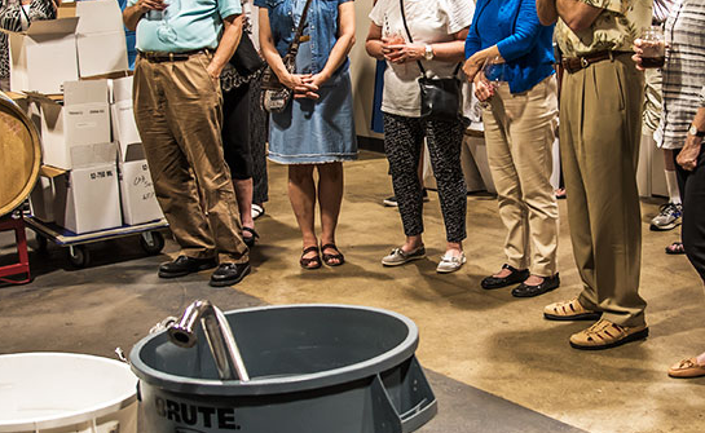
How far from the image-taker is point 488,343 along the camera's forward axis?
4590mm

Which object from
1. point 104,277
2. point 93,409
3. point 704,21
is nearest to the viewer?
point 93,409

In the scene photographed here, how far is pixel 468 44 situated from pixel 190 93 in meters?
1.35

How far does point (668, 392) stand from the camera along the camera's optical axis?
12.8 feet

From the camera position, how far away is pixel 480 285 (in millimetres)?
5414

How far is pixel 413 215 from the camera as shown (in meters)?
5.84

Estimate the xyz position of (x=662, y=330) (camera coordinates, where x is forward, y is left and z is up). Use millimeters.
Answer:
(4568, -1208, -444)

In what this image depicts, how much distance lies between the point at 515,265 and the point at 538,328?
671 mm

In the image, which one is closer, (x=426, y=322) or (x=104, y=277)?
(x=426, y=322)

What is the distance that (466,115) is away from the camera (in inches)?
229

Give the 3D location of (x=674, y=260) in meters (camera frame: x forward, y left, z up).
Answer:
(5.64, -1.55, -0.21)

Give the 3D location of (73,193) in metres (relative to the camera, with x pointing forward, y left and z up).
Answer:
(6.17, 1.41, 0.12)

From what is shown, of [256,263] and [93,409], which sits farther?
[256,263]

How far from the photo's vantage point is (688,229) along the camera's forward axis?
3708mm

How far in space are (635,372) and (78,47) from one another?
133 inches

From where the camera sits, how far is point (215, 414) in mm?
2111

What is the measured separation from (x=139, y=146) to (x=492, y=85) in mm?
2116

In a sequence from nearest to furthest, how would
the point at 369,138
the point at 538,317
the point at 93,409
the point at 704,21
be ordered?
the point at 93,409 < the point at 704,21 < the point at 538,317 < the point at 369,138

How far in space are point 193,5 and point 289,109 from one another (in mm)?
653

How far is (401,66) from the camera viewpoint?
5.44m

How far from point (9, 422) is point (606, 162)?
2.48 m

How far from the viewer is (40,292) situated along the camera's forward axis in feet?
19.3
